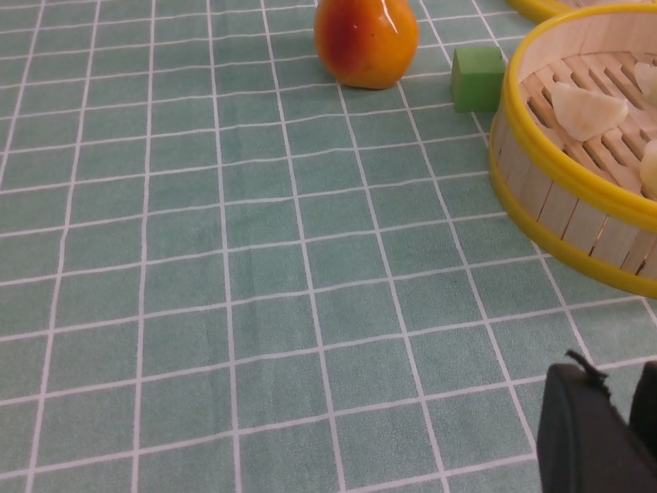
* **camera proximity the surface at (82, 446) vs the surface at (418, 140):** the surface at (82, 446)
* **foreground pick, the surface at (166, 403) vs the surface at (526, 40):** the surface at (166, 403)
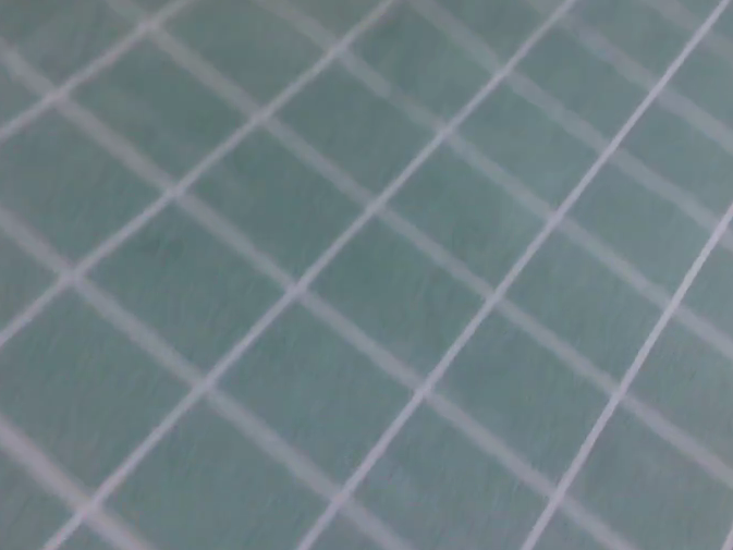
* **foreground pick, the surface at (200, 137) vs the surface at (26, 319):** the surface at (26, 319)
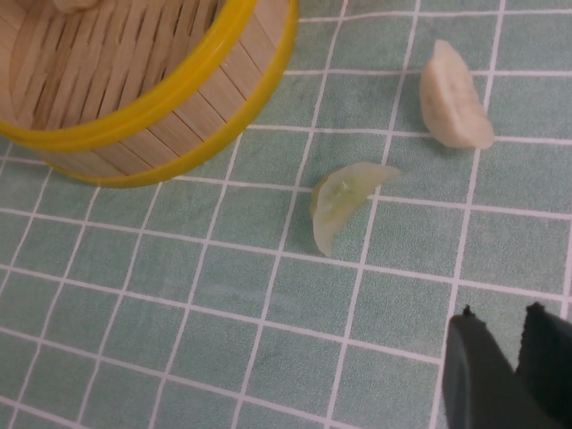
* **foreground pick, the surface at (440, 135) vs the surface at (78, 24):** the surface at (440, 135)
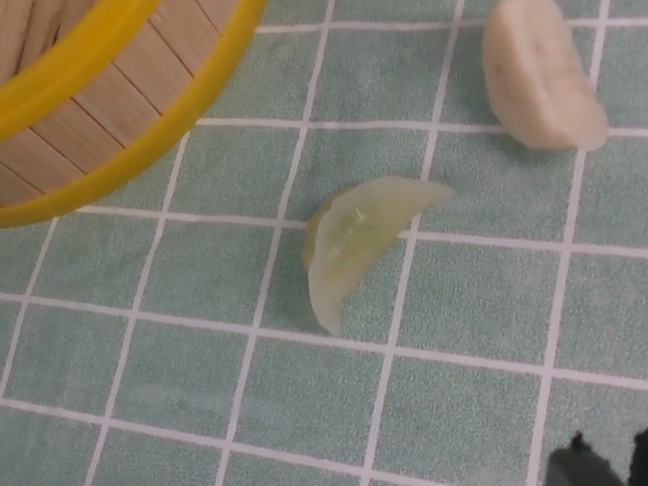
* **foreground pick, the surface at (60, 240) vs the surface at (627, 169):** the surface at (627, 169)
